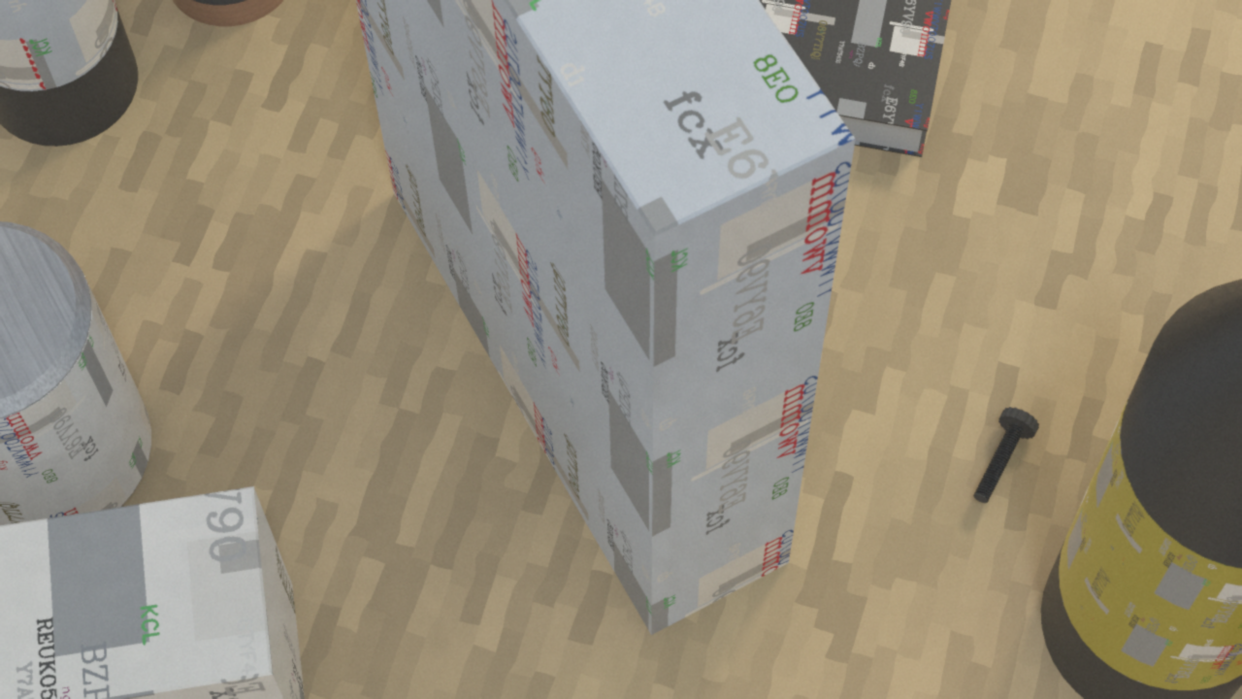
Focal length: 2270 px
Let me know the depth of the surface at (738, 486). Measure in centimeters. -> about 72.0 centimeters
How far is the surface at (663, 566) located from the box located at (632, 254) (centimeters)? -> about 19.9 centimeters
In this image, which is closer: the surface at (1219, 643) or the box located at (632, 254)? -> the box located at (632, 254)
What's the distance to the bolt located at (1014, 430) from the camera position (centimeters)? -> about 82.5 centimeters
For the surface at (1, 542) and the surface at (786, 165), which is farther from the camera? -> the surface at (1, 542)
